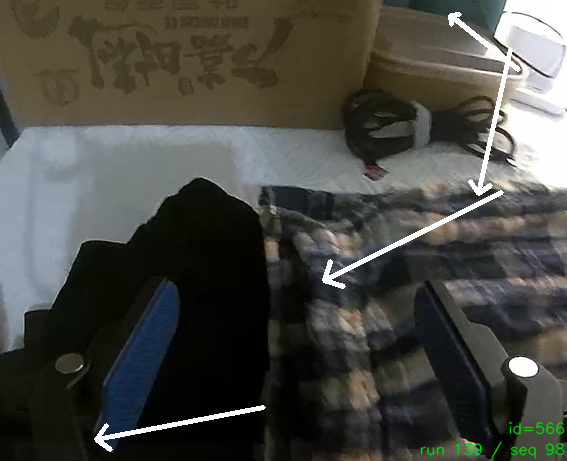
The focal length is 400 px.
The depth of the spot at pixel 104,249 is 19 cm.
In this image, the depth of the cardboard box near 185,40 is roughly 22 cm.
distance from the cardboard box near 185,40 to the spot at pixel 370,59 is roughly 13 cm
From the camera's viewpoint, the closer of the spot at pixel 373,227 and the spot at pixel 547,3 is the spot at pixel 373,227.
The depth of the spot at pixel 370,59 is 27 cm.
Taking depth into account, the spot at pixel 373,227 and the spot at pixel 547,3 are 45 cm apart.
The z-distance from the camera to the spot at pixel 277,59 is 24 cm.
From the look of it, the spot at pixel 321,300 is 13 cm from the camera.
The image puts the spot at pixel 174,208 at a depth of 19 cm.
